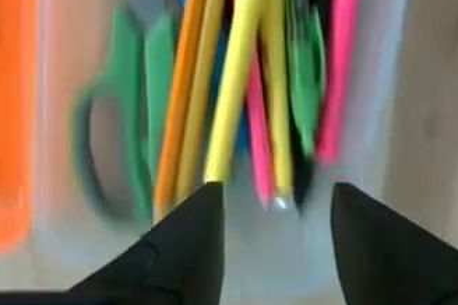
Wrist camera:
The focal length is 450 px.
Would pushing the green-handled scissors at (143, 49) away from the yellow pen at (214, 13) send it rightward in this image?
no
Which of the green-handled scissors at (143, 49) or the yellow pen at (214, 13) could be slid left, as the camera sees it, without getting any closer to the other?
the green-handled scissors
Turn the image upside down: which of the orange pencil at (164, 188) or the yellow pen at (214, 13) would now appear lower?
the yellow pen
